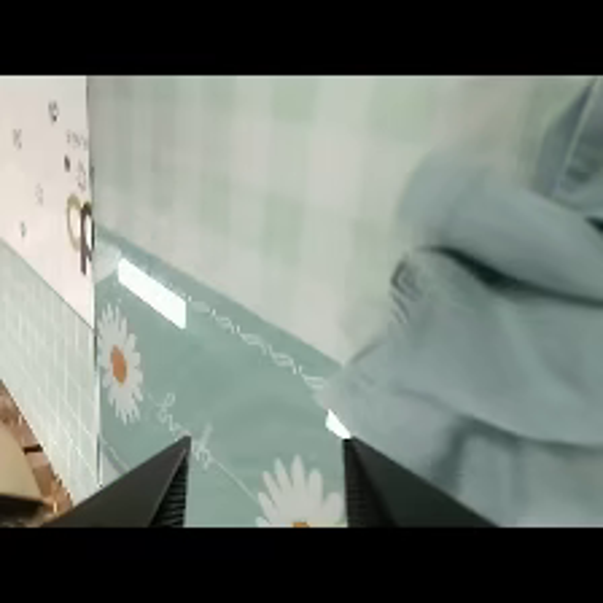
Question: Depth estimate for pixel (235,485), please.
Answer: 461 mm

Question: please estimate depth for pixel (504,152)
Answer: 230 mm

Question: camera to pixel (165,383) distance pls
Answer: 540 mm

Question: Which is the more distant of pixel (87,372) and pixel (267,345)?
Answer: pixel (87,372)

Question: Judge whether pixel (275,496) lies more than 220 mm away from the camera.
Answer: yes

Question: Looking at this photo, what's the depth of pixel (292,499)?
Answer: 398 mm

